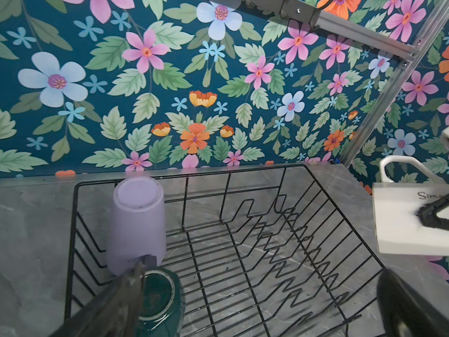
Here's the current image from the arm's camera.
Prompt: Does aligning the hand with the lilac tumbler at 137,223 involve moving right?
Response: No

Prompt: Would the hand remain short of the lilac tumbler at 137,223 following a 100 mm forward move along its axis?
Response: Yes

